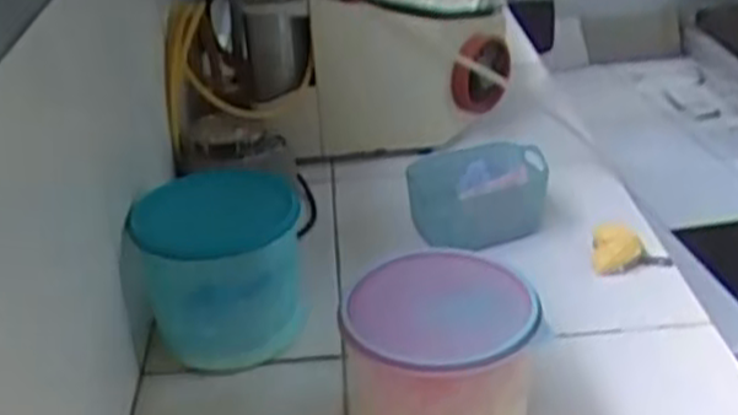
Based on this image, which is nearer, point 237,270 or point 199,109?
point 237,270

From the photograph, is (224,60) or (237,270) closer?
(237,270)

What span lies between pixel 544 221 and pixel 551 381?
284mm

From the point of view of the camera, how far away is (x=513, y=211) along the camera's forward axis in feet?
3.552

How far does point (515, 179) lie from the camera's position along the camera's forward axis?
1107 mm

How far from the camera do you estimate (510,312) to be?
74.4cm

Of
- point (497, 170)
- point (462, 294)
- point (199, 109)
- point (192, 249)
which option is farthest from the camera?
point (199, 109)

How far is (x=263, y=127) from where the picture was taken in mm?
1215

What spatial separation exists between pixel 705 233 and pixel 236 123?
1.963m

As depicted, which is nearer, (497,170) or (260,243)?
(260,243)

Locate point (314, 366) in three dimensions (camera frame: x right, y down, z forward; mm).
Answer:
(-56, 164, 941)

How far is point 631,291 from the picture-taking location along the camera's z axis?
100.9cm

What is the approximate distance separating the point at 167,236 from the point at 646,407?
47.9 centimetres

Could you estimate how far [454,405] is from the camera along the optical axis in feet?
2.362

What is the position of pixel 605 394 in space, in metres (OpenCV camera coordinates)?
(0.222, 0.175, 0.845)

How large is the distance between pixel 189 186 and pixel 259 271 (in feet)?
0.429

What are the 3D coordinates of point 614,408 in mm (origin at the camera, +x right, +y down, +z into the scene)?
(227, 186, 835)

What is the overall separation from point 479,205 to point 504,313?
339 mm

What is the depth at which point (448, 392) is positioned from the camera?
0.717 metres

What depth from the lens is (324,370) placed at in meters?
0.939

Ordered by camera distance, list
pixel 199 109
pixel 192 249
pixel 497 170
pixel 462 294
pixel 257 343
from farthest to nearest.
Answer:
pixel 199 109, pixel 497 170, pixel 257 343, pixel 192 249, pixel 462 294

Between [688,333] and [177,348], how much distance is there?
0.547m

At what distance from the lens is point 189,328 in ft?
3.169
